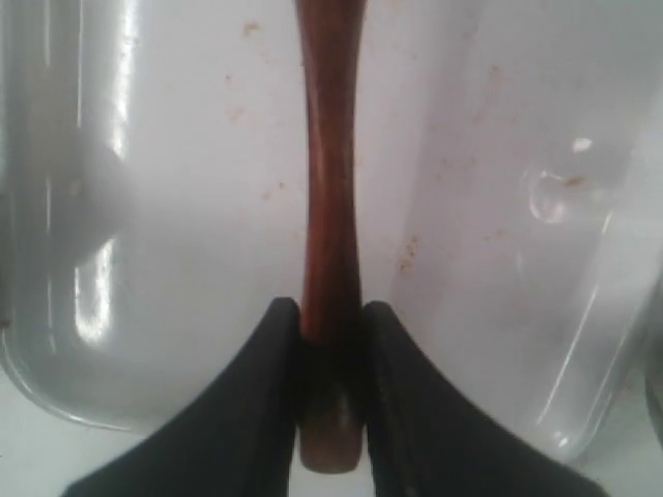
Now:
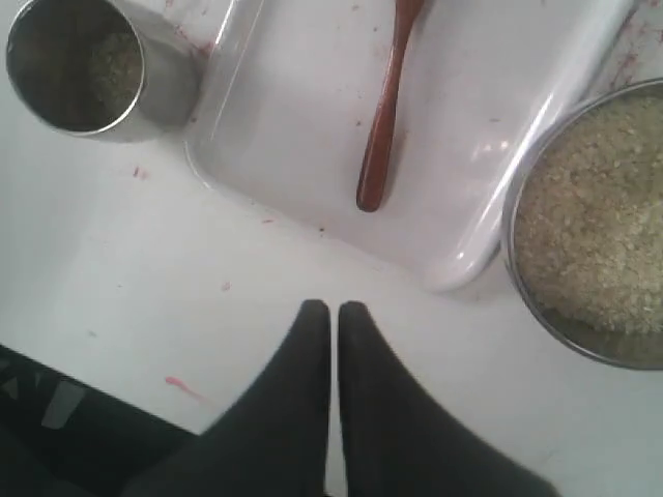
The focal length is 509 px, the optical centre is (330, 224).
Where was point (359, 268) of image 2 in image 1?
hidden
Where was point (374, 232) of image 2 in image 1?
hidden
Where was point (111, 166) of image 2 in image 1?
out of view
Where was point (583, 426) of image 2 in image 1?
out of view
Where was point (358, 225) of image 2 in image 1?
hidden
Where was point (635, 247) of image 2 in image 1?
out of view
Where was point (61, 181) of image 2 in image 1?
out of view
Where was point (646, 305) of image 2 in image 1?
out of view
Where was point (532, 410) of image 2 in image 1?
out of view
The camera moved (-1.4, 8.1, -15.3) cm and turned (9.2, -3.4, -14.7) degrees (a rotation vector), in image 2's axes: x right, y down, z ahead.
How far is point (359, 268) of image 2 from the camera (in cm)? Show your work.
Same point in image 1: hidden, so can't triangulate
Estimated depth ≈ 31.3 cm
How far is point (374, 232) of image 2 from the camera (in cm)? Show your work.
Same point in image 1: hidden, so can't triangulate
Estimated depth ≈ 31.0 cm
